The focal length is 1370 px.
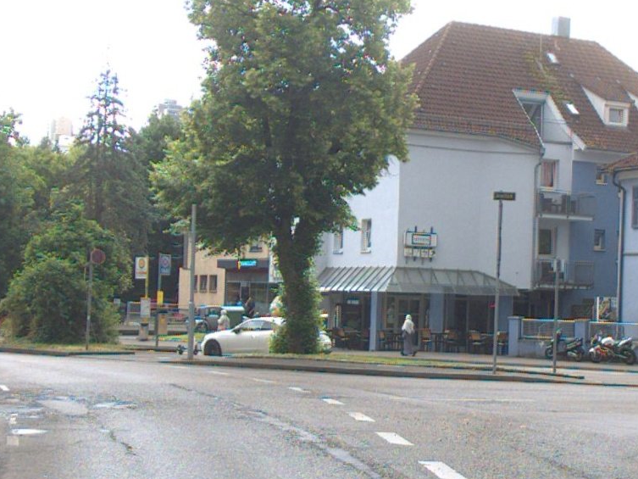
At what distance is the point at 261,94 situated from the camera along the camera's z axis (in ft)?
110

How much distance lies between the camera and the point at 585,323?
49842 mm

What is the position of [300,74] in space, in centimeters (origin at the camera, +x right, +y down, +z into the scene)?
(-44, -385, 3376)

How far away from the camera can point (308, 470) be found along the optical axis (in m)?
12.3

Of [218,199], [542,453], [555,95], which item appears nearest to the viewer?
[542,453]

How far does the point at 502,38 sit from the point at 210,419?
4925 cm

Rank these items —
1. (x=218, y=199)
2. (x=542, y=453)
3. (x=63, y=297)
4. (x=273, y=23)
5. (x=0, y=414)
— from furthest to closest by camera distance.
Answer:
(x=63, y=297)
(x=218, y=199)
(x=273, y=23)
(x=0, y=414)
(x=542, y=453)

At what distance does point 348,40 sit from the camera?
1458 inches

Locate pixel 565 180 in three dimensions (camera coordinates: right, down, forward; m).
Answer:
(10.94, -2.52, 60.29)

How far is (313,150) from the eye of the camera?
37.1m

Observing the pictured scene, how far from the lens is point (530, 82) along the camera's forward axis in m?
62.6

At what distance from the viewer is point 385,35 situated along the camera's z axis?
35.5m

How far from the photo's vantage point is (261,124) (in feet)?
132

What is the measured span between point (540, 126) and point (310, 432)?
48.1m

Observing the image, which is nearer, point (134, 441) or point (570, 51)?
point (134, 441)

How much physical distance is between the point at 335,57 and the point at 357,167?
17.1ft

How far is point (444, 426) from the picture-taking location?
1749cm

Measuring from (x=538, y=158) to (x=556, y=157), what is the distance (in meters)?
2.22

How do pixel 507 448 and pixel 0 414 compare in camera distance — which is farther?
pixel 0 414

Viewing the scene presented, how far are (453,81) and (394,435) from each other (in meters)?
45.5

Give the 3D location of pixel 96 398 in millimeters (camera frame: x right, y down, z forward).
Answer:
(-3405, 2326, 21062)

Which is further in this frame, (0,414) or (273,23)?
(273,23)

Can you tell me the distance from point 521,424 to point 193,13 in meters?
20.1
